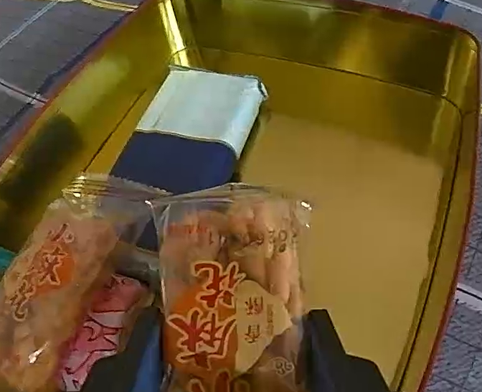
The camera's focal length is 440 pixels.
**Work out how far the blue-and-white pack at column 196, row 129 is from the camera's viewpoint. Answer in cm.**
I'd estimate 20.2 cm.

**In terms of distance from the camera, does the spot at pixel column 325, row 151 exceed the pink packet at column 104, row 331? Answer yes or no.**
yes

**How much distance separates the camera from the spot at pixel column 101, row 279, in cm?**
Roughly 14.6 cm from the viewpoint.

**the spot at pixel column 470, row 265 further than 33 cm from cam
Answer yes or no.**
no

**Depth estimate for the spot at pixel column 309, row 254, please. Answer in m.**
Looks like 0.181 m.

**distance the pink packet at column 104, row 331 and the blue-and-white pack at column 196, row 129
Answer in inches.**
Roughly 4.0 in.

